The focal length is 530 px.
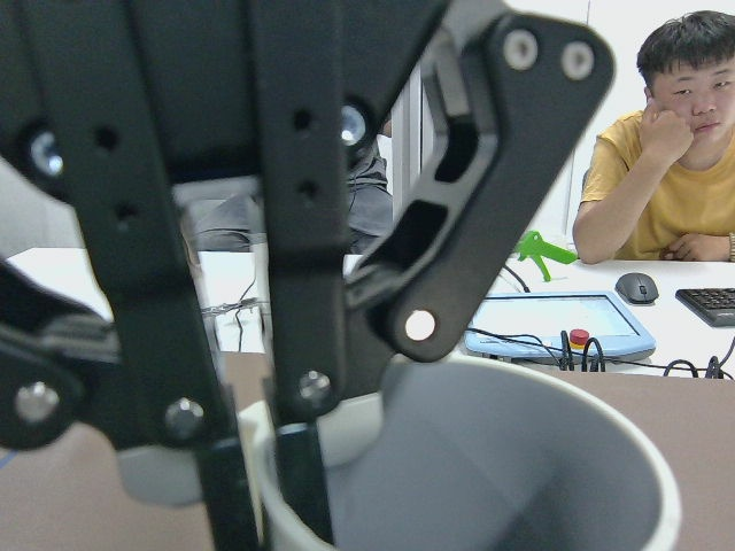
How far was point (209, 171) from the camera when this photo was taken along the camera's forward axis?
0.234 ft

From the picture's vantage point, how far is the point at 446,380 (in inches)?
5.99

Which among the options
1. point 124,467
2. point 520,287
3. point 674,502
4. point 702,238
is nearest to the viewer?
point 124,467

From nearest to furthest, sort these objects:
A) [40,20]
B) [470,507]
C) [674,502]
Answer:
[40,20] < [674,502] < [470,507]

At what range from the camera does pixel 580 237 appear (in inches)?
48.55

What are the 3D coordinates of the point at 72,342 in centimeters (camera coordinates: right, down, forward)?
(-4.2, 1.0, 7.5)

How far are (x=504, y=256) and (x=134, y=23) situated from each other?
0.060m

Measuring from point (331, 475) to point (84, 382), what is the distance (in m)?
0.090

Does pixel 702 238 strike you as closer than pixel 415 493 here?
No

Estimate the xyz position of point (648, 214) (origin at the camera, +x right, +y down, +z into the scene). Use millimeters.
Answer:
(683, -146, 1298)

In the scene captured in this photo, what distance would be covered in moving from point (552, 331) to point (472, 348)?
0.147 m

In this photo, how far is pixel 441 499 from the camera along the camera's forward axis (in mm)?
154

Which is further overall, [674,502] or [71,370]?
[674,502]

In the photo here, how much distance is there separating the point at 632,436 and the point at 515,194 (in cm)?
7.4

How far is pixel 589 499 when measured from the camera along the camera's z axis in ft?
0.429

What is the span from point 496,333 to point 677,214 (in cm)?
69.3

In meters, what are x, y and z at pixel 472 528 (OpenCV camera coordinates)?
(0.030, 0.073, 0.152)

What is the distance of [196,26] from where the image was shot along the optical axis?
64 millimetres

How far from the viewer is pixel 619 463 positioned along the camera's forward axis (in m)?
0.123

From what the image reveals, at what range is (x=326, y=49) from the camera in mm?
66

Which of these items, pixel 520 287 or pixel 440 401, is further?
pixel 520 287

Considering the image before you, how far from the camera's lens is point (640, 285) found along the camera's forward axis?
3.459 feet

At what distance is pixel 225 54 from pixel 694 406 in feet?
2.110
